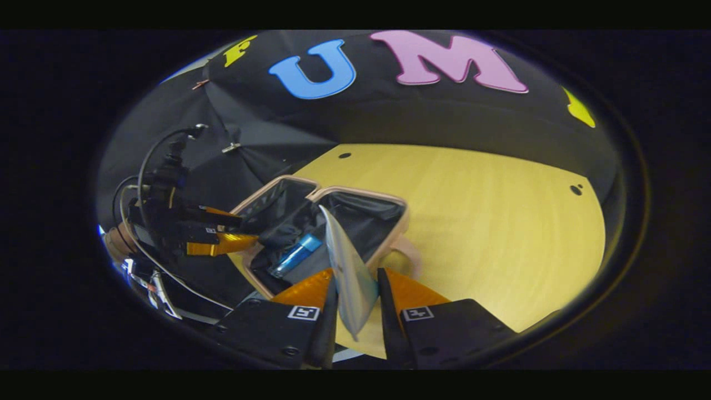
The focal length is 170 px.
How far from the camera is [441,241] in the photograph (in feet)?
0.98

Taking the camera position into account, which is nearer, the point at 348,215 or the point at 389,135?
the point at 348,215

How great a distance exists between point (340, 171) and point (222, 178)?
588 mm

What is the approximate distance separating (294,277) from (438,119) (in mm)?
636

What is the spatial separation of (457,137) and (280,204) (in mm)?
619

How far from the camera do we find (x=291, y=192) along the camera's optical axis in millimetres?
440

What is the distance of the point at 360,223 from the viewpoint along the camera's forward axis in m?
0.36

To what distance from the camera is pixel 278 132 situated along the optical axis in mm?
550

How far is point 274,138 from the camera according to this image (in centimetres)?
56.3

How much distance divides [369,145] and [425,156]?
10.70 inches

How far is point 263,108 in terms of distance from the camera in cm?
42.6

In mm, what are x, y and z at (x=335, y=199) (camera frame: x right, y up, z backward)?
(-48, 37, -400)

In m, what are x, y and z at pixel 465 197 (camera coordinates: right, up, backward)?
(0.274, 0.045, -0.352)

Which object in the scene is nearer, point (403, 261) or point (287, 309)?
point (287, 309)

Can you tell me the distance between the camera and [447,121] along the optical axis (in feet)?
1.29

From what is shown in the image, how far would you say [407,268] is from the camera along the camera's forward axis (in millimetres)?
267

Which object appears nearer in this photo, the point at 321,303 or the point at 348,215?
the point at 321,303
